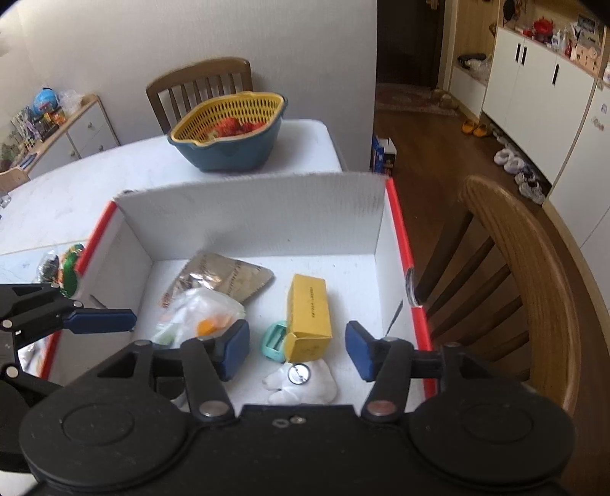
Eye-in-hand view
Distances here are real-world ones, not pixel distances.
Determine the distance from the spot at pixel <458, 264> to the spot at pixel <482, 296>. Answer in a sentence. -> A straight line from the spot at pixel <458, 264> to the spot at pixel <482, 296> would be 83.8 centimeters long.
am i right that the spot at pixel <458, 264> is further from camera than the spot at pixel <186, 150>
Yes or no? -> Yes
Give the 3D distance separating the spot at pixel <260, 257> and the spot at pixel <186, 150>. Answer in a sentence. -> The vector from the spot at pixel <260, 257> to the spot at pixel <186, 150> has a length of 20.8 centimeters.
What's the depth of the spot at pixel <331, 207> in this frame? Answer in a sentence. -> From the viewpoint of this photo, the spot at pixel <331, 207> is 26.3 centimeters away.
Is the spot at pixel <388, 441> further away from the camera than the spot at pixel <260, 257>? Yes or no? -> No
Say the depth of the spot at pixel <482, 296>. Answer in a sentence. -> The spot at pixel <482, 296> lies at roughly 40.4 centimeters from the camera.
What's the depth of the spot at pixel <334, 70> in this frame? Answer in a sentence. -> From the lens, the spot at pixel <334, 70> is about 101.9 centimeters away.
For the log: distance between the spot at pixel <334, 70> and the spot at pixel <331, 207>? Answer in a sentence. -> The spot at pixel <334, 70> and the spot at pixel <331, 207> sit about 108.1 centimeters from each other.
